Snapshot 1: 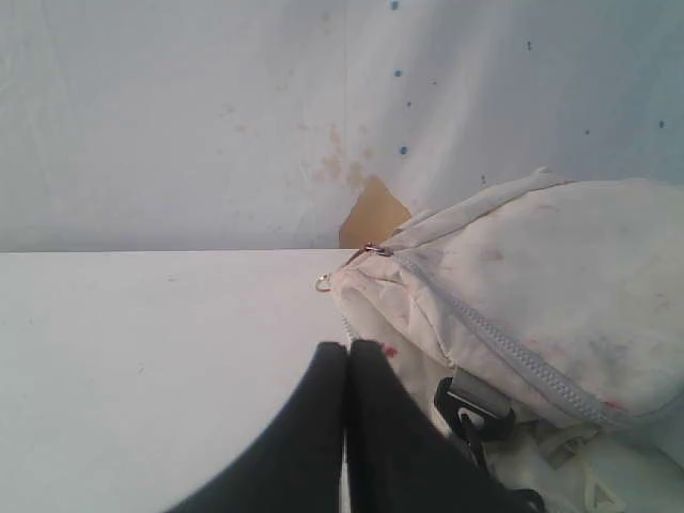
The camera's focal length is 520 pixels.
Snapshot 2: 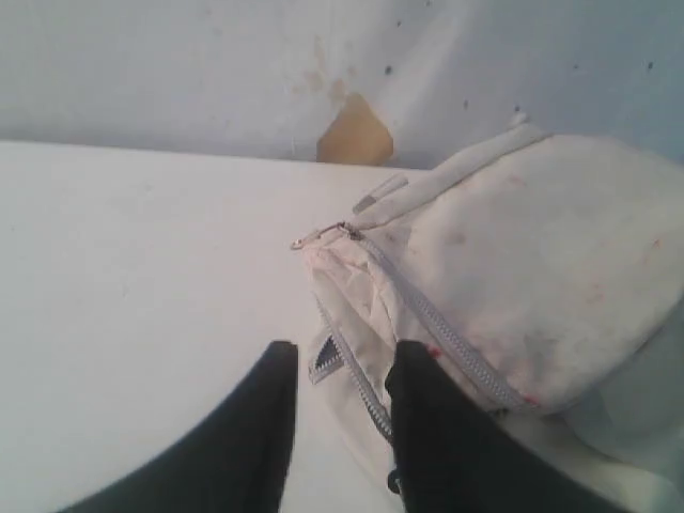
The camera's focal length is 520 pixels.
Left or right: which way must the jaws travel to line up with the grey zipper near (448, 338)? Right.
